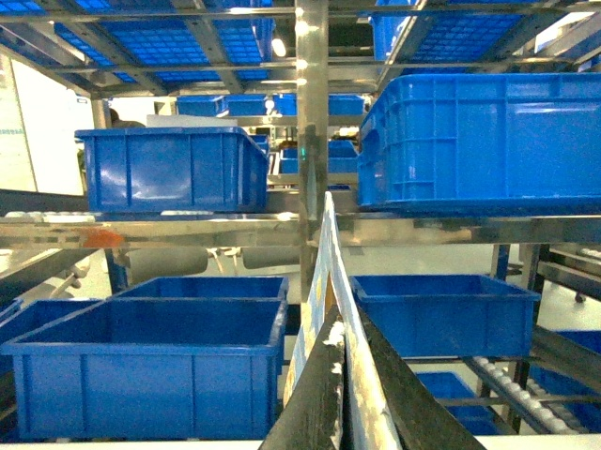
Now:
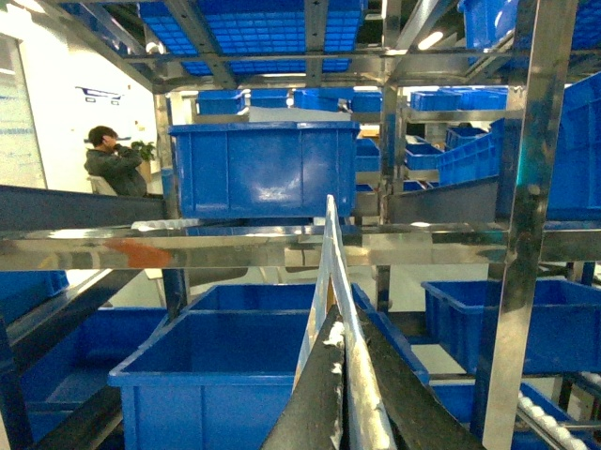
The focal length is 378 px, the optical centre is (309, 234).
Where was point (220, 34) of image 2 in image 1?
[135, 47]
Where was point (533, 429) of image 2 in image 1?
hidden
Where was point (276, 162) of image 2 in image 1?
[170, 163]
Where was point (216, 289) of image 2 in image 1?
[156, 280]
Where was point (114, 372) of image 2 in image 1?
[8, 343]
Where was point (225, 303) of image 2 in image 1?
[165, 292]
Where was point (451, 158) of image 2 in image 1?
[364, 161]
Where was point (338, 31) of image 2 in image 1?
[240, 45]
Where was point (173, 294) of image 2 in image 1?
[116, 285]
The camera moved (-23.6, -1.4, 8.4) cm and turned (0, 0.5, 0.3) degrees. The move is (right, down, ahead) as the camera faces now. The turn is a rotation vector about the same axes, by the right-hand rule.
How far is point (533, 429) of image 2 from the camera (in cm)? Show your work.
Same point in image 1: hidden, so can't triangulate
Estimated depth ≈ 86.0 cm
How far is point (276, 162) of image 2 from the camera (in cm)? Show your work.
Same point in image 1: (170, 163)
Lens distortion: small
Corrected for the turn = (170, 163) rotated by (0, -0.5, -0.3) degrees = (166, 164)
Disparity in x = 166 - 276 = -110 px
Pixels from centre = 166 - 309 = -143 px
Depth = (focal length · move right - pixels from centre · move ahead) / disparity = (378 · (-23.6) - (-143) · 8.4) / (-110) = (-8920.8 - (-1201.2)) / (-110) = -7719.6 / (-110) = 70.2 cm
